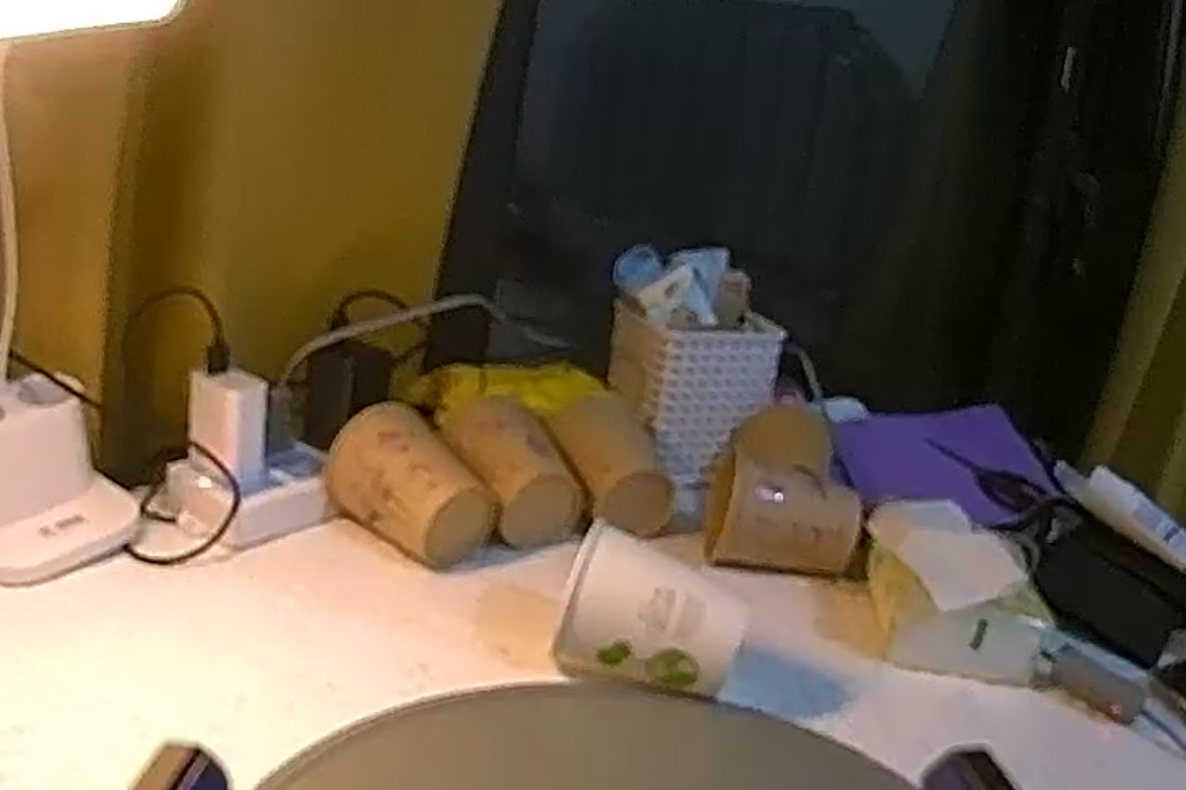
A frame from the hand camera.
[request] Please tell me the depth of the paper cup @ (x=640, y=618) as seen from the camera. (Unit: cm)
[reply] roughly 44.9cm
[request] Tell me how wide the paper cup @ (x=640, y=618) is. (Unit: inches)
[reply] roughly 3.2in
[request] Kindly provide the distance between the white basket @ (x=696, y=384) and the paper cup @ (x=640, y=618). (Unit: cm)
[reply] roughly 27.6cm
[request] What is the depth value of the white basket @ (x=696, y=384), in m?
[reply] roughly 0.684m
